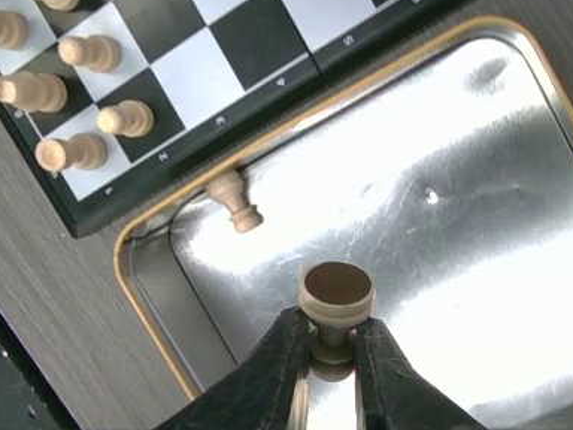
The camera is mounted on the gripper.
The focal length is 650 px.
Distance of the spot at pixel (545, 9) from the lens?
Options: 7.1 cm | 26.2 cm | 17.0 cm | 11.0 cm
26.2 cm
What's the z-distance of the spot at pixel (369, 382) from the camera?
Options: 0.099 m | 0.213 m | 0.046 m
0.099 m
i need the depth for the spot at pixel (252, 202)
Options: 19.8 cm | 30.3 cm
30.3 cm
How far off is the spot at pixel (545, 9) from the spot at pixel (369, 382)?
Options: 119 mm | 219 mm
219 mm
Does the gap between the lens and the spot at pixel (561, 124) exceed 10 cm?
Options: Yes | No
Yes
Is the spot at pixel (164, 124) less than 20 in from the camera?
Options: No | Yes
Yes
